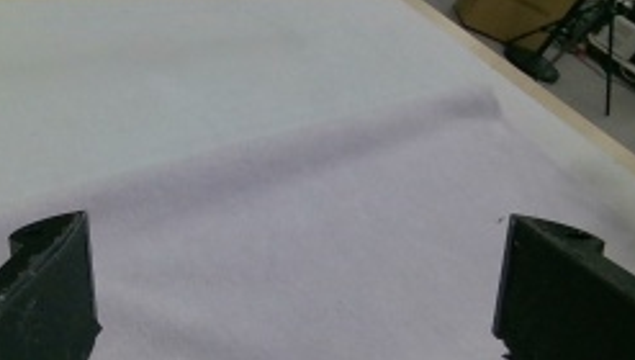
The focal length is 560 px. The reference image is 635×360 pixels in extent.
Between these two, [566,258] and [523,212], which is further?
[523,212]

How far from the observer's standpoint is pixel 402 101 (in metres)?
0.390

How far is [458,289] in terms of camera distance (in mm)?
269

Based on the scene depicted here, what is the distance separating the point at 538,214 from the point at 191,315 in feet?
0.796

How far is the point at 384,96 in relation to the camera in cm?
38.6

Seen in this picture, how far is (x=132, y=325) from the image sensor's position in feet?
0.588

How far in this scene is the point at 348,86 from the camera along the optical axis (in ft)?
1.231

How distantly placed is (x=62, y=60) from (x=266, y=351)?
0.179 meters

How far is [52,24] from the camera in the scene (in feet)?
0.944

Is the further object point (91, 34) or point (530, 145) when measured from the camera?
point (530, 145)

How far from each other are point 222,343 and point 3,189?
10.1cm

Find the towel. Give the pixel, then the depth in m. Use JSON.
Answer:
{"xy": [314, 258], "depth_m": 0.242}

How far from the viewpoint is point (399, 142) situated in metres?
0.349

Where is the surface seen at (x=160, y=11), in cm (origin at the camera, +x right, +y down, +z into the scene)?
(-9.9, -10.6, 34.8)

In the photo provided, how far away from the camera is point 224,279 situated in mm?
212

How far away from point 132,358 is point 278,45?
10.10 inches

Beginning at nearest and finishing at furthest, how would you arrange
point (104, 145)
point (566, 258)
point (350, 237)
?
point (566, 258) < point (104, 145) < point (350, 237)

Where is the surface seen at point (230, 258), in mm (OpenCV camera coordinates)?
(-35, 32, 221)
